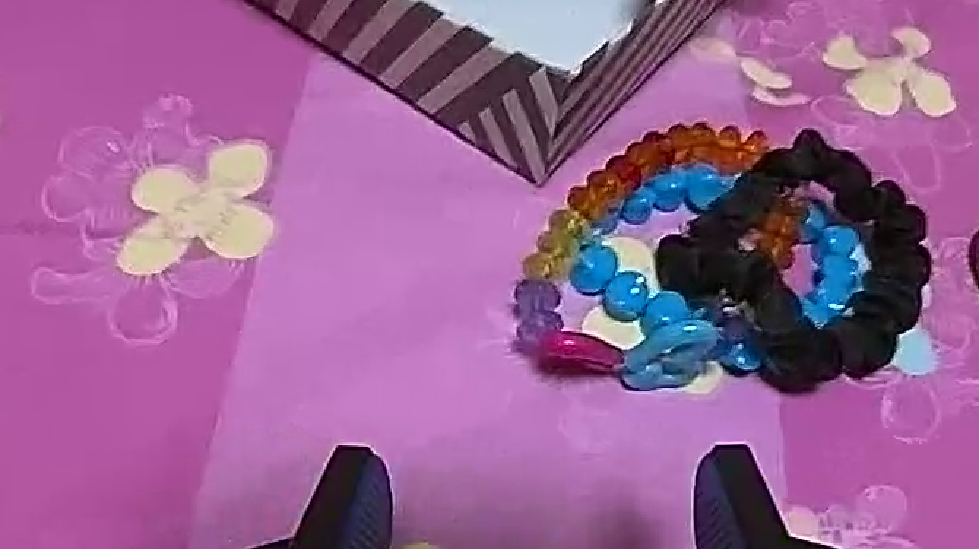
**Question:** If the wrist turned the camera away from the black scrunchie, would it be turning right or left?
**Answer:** Left

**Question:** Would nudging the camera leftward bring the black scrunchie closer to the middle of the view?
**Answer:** No

